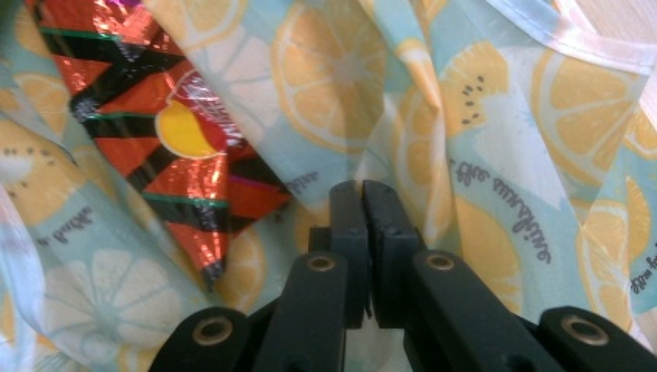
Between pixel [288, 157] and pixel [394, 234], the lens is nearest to pixel [394, 234].
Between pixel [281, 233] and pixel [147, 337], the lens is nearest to pixel [147, 337].
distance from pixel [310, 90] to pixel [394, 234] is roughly eight centimetres
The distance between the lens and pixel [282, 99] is thirteen centimetres.
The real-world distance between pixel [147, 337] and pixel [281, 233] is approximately six centimetres.
